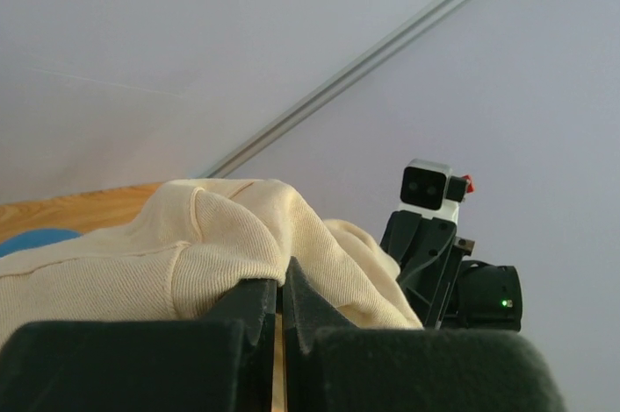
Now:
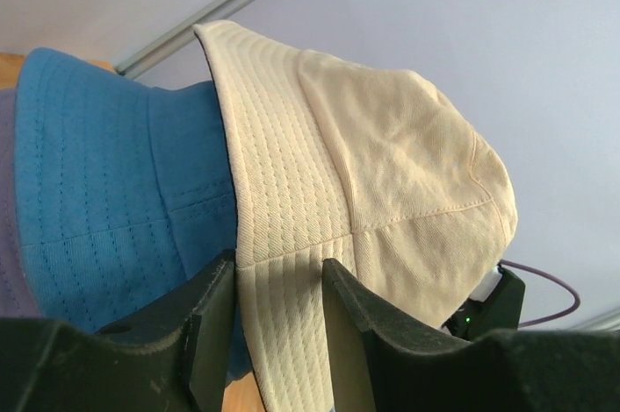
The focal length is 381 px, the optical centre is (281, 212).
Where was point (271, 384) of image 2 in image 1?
out of view
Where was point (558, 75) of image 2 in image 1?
out of view
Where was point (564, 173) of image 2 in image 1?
out of view
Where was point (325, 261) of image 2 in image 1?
moved
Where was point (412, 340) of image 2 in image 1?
on the gripper
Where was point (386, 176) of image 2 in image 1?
hidden
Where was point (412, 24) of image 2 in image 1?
[460, 126]
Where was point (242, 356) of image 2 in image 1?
moved
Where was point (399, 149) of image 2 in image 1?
hidden
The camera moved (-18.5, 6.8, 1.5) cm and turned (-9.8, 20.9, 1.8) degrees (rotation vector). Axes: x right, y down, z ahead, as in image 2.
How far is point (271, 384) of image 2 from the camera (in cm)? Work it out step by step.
In image 1: out of view, so can't triangulate
Depth ~ 14.2 cm
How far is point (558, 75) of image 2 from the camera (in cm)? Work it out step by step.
In image 1: out of view, so can't triangulate
Depth ~ 72.2 cm
